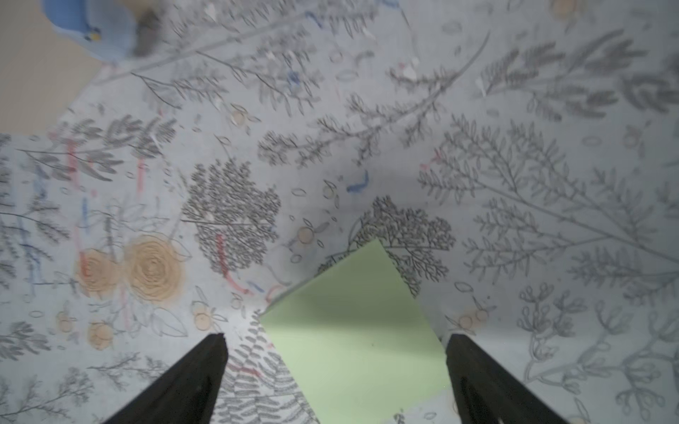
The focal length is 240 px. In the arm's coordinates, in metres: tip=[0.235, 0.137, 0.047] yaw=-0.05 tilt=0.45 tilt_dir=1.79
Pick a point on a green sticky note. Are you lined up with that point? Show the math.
Green sticky note: pixel (359, 348)
Going straight down, the gripper lands at: (344, 317)
Gap right in the picture: about 0.008 m
Gap up in the picture: about -0.015 m
Picture right, in the arm's axes = (cos(yaw), sin(yaw)) = (cos(-0.05), sin(-0.05)) = (0.999, -0.050)
Picture up, in the arm's axes = (-sin(yaw), cos(yaw)) = (0.050, 0.999)
Move = gap right * picture right + gap up * picture up = 0.008 * (0.999, -0.050) + (-0.015) * (0.050, 0.999) = (0.007, -0.015) m
Target = tip + move = (0.235, 0.137) + (0.007, -0.015) = (0.242, 0.122) m
Distance to move = sqrt(0.007^2 + (-0.015)^2) = 0.017 m
Lined up (within 0.02 m)? 0.017 < 0.02, so yes
